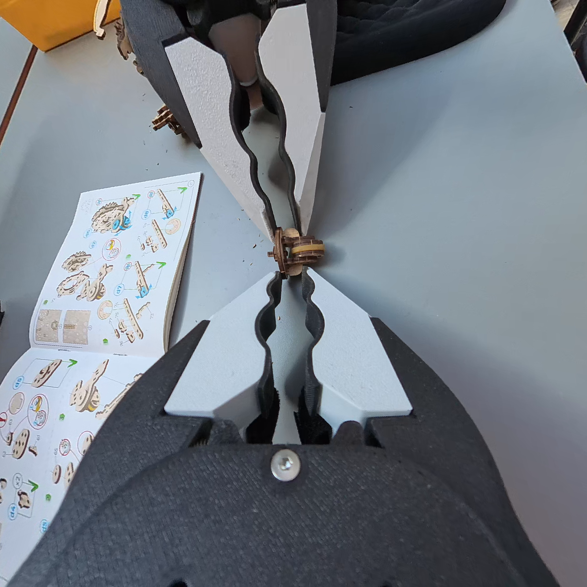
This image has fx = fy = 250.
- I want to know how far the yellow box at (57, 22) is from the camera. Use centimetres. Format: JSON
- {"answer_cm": 33.1}
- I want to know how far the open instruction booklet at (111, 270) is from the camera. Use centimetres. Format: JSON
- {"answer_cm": 20.3}
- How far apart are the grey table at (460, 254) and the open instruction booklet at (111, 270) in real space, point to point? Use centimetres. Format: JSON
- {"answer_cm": 25.2}
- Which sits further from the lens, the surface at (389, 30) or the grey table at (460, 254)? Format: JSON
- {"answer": "surface at (389, 30)"}
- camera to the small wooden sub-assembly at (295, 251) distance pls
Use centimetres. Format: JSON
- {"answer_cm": 14.6}
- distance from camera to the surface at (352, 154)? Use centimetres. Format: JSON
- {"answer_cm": 17.3}
